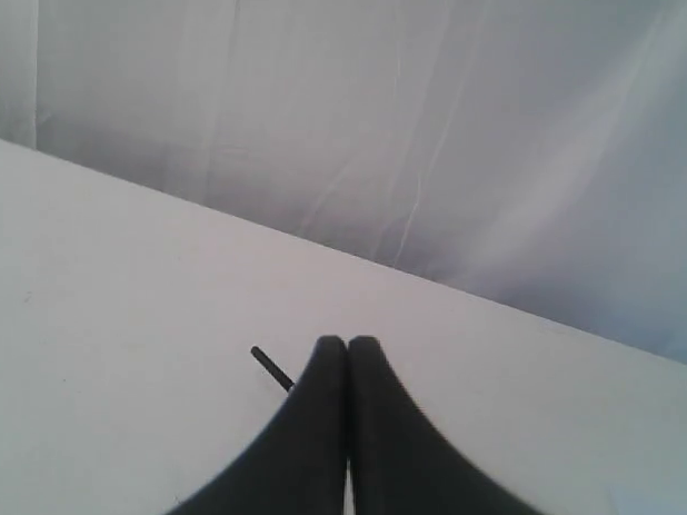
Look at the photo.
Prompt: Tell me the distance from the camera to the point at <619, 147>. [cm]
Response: About 73.7 centimeters.

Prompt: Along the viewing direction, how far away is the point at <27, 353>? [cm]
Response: About 45.8 centimeters.

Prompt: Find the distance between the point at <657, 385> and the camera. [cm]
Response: About 77.2 centimeters.

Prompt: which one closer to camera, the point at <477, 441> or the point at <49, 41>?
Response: The point at <477, 441>.

